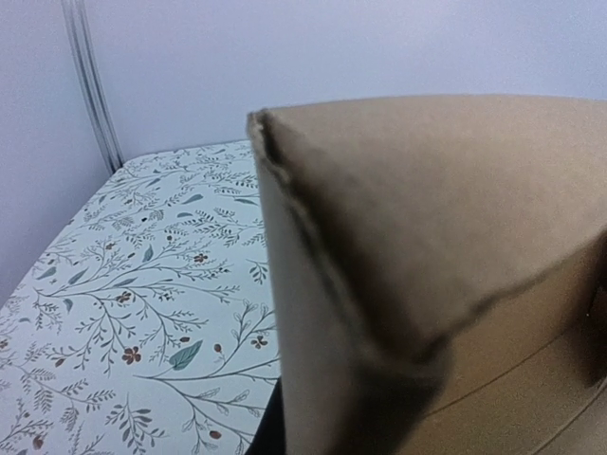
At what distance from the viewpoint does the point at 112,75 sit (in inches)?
20.53

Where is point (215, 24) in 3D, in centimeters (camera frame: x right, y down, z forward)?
(-14.8, -34.5, 47.7)

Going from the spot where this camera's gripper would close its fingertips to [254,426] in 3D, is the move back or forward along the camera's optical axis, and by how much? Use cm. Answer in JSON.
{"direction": "back", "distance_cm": 2.4}

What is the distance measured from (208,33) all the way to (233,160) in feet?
0.779

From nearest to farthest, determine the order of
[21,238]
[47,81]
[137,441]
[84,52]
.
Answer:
[137,441] → [21,238] → [47,81] → [84,52]

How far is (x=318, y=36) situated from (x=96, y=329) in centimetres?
53.1

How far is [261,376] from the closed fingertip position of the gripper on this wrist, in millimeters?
134

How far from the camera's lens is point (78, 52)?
46.5 centimetres

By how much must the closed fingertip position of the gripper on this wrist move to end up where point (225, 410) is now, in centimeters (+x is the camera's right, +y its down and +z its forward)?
(-5.1, 7.4, 9.7)

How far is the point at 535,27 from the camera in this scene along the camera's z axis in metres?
0.433

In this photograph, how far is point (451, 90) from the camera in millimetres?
530

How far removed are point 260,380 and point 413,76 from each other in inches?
21.36

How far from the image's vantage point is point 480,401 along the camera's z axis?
0.145m

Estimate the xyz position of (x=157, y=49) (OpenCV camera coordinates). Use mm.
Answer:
(-263, -319, 499)

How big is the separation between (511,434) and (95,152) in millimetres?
742

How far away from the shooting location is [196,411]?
189mm

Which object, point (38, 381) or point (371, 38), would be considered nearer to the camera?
point (38, 381)

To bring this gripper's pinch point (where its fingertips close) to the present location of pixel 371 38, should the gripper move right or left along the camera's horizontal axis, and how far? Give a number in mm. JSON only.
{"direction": "right", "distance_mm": 121}

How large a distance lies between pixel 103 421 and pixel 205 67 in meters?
0.550

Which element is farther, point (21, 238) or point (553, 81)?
point (553, 81)

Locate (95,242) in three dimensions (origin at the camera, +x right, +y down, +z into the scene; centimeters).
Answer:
(-27.2, 2.6, 36.9)

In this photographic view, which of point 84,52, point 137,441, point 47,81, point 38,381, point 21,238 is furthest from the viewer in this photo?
point 84,52

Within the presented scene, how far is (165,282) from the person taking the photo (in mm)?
299

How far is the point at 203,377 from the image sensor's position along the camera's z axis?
8.35 inches

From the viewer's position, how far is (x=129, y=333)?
248 millimetres

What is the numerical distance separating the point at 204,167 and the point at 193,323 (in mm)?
328

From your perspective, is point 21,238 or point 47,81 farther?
point 47,81
